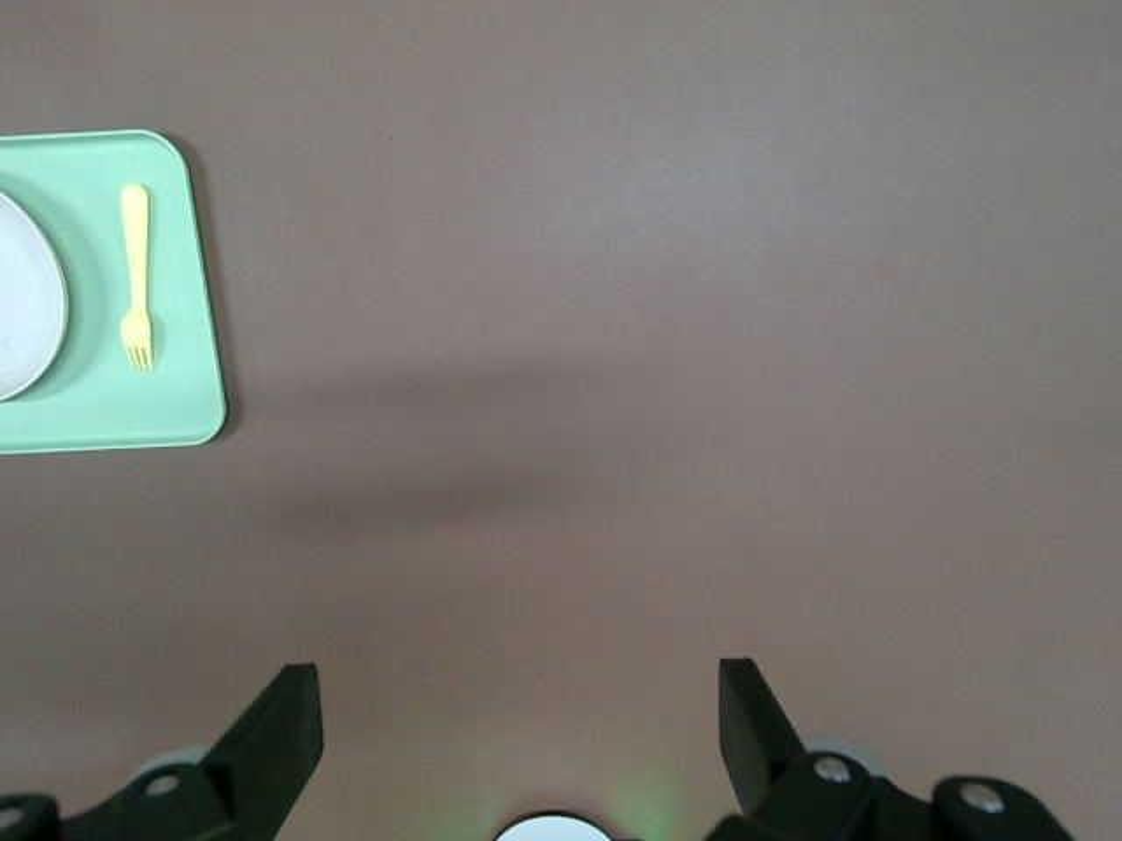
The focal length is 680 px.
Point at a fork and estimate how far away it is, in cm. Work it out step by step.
Pixel: (135, 277)
Opposite edges: (133, 183), (138, 368)
Apparent size = √((138 - 133)² + (368 - 183)²) = 185 px
True size ≈ 15.7 cm
Depth = focal length × true size / apparent size = 680 × 15.7 / 185 = 57.7 cm
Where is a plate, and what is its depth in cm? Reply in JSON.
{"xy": [21, 298], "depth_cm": 58.5}
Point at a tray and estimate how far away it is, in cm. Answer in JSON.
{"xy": [106, 377], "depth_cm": 60.1}
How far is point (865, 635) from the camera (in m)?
0.64
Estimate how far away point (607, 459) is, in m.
0.61
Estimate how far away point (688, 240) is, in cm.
55.9
